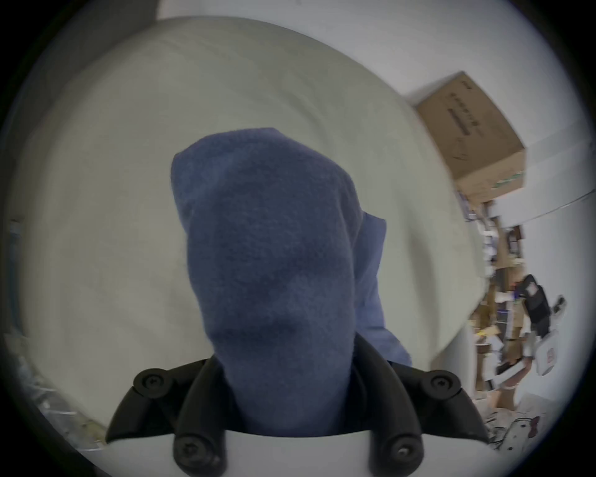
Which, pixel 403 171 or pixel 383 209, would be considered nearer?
pixel 383 209

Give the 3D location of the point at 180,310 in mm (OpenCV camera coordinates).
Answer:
(-102, 62, 123)

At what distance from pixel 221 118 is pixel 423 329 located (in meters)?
0.477

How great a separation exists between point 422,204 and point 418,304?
8.81 inches

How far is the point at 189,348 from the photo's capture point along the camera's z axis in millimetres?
117

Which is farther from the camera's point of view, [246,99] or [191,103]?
[246,99]

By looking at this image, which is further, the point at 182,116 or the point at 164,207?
the point at 182,116

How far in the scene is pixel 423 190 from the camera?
35.8cm

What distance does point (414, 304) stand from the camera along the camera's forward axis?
0.817ft

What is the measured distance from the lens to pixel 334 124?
0.263m

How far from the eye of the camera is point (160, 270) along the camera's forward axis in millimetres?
122

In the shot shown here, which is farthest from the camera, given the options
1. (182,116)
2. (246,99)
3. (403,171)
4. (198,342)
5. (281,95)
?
(403,171)

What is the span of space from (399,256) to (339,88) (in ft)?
1.342

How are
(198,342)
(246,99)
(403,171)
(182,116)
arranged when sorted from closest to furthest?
1. (198,342)
2. (182,116)
3. (246,99)
4. (403,171)

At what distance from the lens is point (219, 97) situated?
0.181m

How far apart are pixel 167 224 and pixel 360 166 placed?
10.73 inches

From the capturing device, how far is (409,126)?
0.484 m

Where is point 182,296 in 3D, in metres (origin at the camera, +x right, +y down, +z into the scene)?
(-0.100, 0.049, 0.127)

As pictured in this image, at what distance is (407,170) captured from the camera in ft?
1.124

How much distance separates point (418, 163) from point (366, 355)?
0.532 m

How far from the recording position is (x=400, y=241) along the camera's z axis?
0.260 m

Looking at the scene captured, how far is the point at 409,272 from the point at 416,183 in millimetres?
233

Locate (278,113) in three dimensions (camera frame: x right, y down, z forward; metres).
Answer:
(-0.029, -0.186, 0.217)
